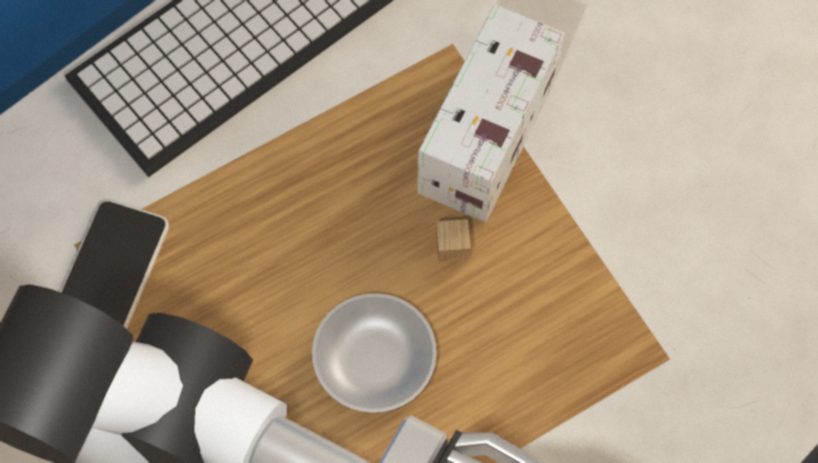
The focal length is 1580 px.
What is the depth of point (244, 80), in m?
1.468
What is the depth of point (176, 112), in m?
1.455
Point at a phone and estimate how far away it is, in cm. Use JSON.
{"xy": [116, 258], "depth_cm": 141.0}
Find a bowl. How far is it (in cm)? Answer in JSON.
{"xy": [374, 352], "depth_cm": 138.3}
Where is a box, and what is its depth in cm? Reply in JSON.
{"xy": [489, 113], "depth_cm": 137.1}
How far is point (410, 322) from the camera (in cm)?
138.3
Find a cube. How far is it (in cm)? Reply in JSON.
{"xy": [452, 240], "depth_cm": 139.7}
